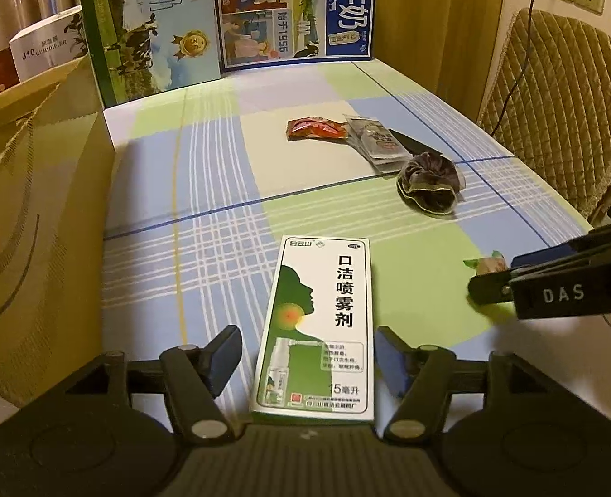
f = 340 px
1. how about the spot at x=270, y=22, is it farther than 1000 millimetres from the camera
no
2. Say the depth of the spot at x=97, y=8. Report lengths in mm. No need to be exact. Digits only.
328
3. please estimate depth for the spot at x=352, y=185
Report lengths in mm. No need to be exact. Digits only.
298
